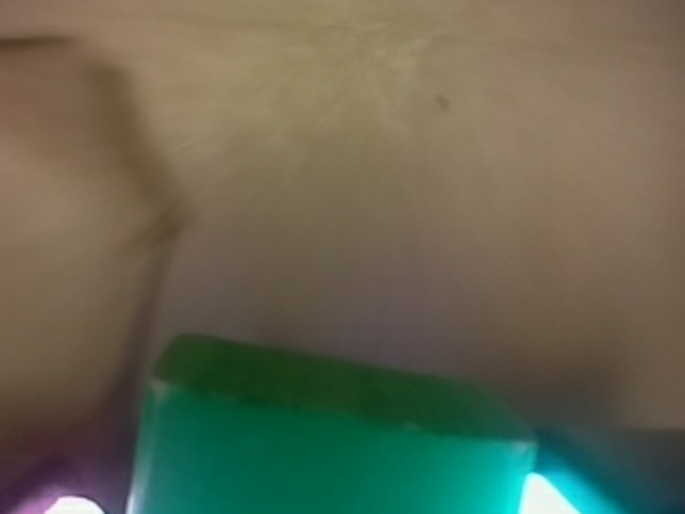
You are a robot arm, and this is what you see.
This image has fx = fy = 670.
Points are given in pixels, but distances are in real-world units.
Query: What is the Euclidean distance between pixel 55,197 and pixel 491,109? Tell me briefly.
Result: Around 2.6 inches, point to point.
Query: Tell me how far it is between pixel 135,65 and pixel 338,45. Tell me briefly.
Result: 1.2 inches
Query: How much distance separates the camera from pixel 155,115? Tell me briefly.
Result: About 3.8 inches from the camera.
